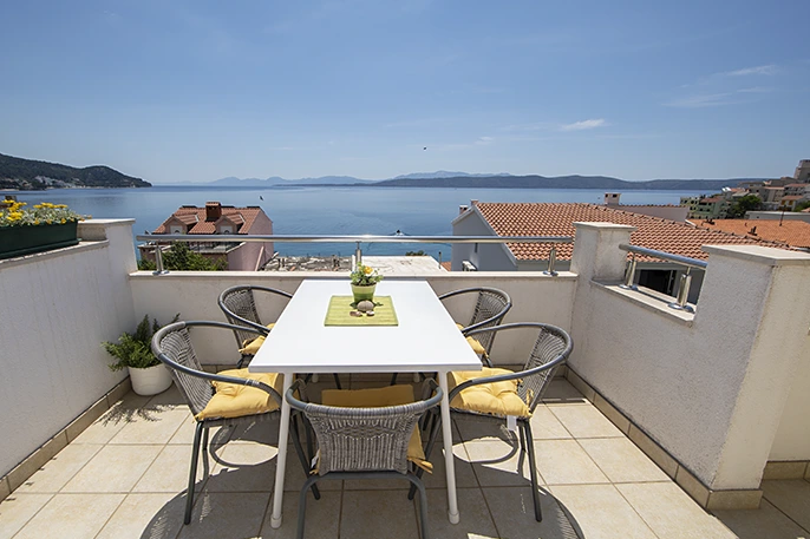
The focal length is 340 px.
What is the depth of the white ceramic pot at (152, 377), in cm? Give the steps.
Edges: (129, 379), (172, 379)
Actual size ≈ 33.3 cm
Apparent size = 172 - 129 = 43 px
Depth = focal length * actual size / apparent size = 340 * 33.3 / 43 = 263.3 cm
